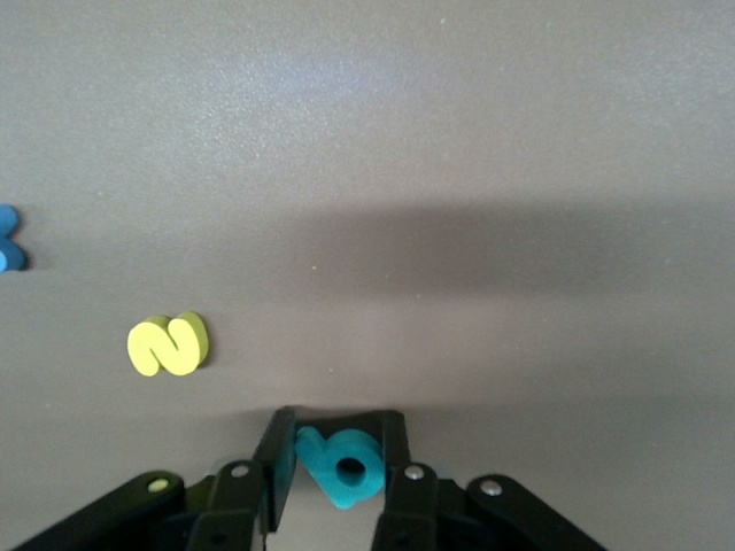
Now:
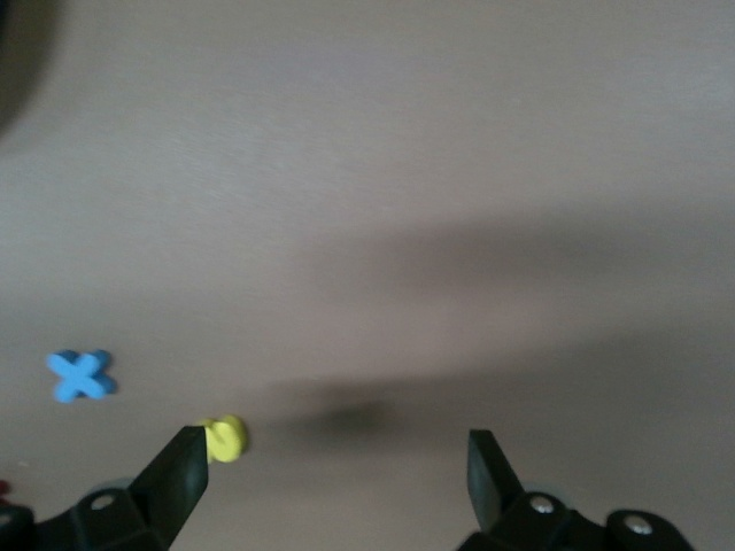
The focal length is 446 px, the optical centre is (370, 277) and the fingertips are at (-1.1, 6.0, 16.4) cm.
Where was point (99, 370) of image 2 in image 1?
[5, 232]
